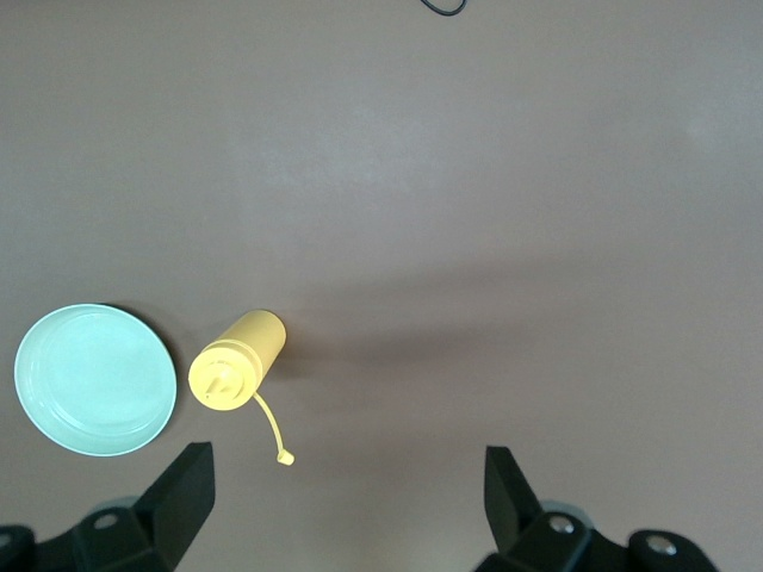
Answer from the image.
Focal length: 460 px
To fit around the mint-green plate, the fingers should spread 19.6 cm.
Between the mint-green plate and the yellow squeeze bottle, the one closer to the camera is the yellow squeeze bottle.
